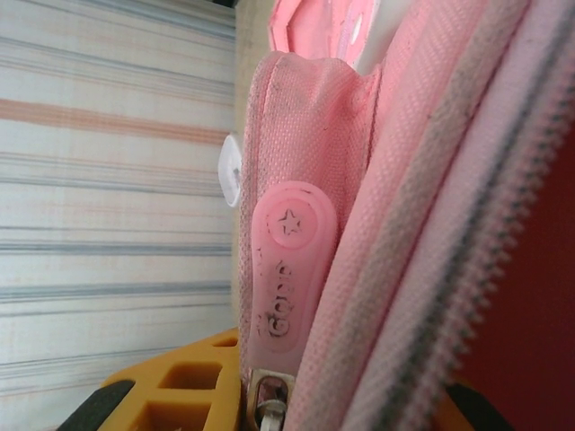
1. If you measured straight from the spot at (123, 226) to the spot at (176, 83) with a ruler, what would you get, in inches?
The distance is about 11.5 inches.
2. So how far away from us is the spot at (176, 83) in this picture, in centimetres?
The spot at (176, 83) sits about 68.5 centimetres away.
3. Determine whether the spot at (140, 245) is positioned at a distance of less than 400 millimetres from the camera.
No
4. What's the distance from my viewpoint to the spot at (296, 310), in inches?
Close to 2.4 inches.
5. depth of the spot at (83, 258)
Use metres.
Somewhere near 0.593 metres.
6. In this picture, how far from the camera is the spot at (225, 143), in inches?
I'd estimate 20.2 inches.
